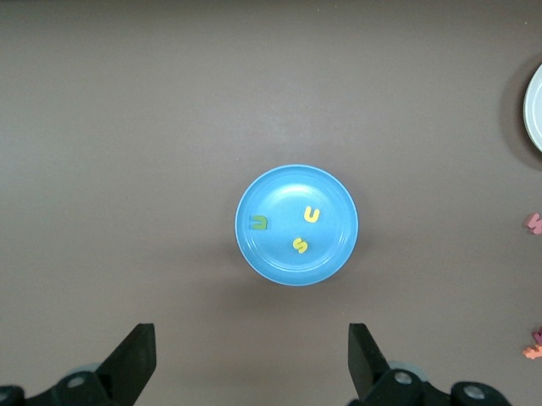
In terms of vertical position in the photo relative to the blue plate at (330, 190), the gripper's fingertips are further down.
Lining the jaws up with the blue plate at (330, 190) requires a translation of 4.0 inches right and 2.2 inches up.
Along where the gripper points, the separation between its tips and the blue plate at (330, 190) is 14.9 inches.
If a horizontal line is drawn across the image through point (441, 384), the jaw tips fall above it.
